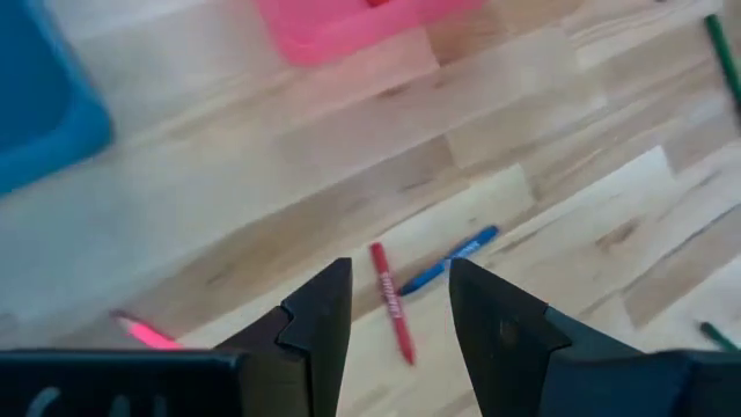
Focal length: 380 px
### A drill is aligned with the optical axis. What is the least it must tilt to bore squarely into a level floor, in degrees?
15°.

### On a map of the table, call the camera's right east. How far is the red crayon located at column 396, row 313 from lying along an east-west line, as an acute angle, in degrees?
72°.

